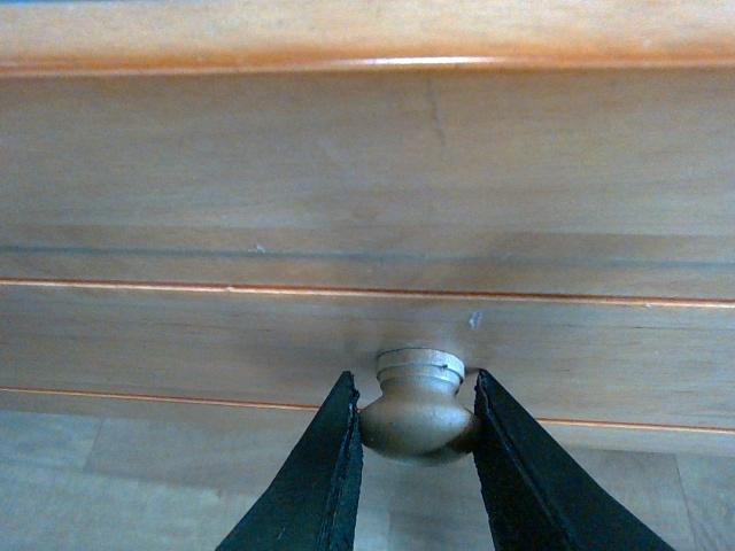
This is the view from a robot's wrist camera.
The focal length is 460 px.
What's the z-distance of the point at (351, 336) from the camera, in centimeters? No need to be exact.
Around 9 centimeters.
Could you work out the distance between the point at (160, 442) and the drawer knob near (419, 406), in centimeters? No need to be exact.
Just about 42 centimeters.
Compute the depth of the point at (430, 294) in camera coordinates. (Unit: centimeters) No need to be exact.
7 centimeters.
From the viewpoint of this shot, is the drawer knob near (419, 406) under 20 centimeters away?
yes
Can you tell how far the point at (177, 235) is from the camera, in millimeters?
64 millimeters.
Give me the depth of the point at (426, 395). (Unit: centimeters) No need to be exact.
About 9 centimeters from the camera.
